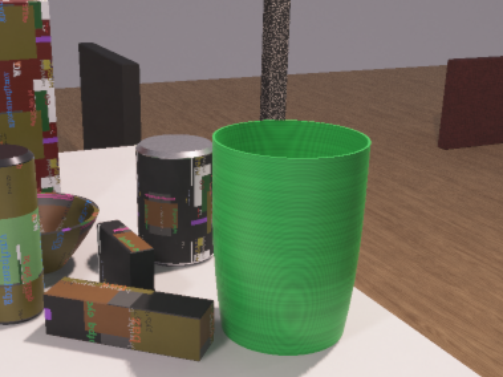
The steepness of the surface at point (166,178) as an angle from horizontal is 90 degrees.
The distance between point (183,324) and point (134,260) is 7.7 cm.
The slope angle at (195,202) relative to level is 90 degrees.
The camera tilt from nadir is 72 degrees.
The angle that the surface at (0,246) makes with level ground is 90 degrees.
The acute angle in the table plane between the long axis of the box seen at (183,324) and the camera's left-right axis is 16 degrees.
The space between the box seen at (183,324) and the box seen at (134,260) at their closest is 1.1 cm.
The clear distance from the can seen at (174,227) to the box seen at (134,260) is 4.2 cm.
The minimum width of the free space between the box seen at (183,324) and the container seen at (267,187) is 0.8 cm.
